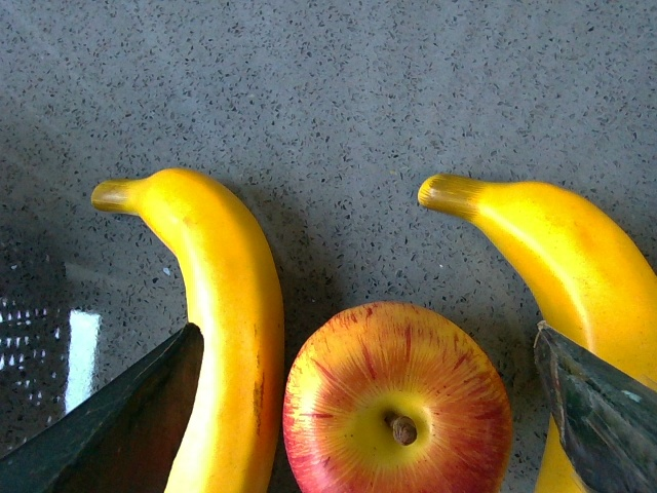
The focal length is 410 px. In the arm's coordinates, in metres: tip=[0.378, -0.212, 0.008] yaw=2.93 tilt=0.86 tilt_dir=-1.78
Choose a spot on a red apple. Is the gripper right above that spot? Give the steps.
Red apple: at (397, 400)
Going straight down, the gripper lands at: (357, 345)
Offset right in the image ≈ 0.012 m
Offset up in the image ≈ -0.015 m
Image right, in the arm's axes = (cos(yaw), sin(yaw)) = (cos(2.93), sin(2.93)) = (-0.978, 0.210)
Image up, in the arm's axes = (-sin(yaw), cos(yaw)) = (-0.210, -0.978)
Move = offset right × image right + offset up × image up = 0.012 × (-0.978, 0.210) + (-0.015) × (-0.210, -0.978) = (-0.009, 0.017) m
New position = tip + move = (0.378, -0.212) + (-0.009, 0.017) = (0.369, -0.195) m
Distance to move = √((-0.009)² + 0.017²) = 0.019 m
Lined up (within 0.02 m)? 0.019 < 0.02, so yes
